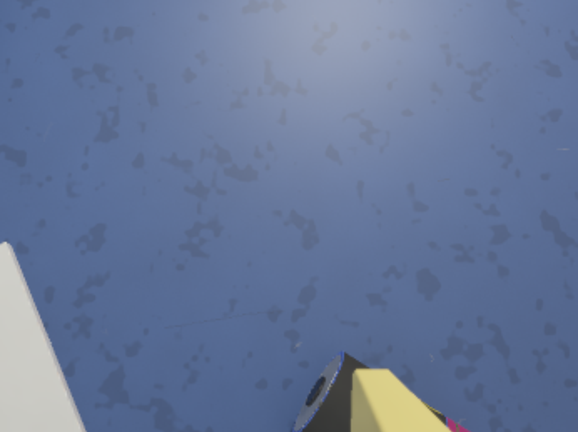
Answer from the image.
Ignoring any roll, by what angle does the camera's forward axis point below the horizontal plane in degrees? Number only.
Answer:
78
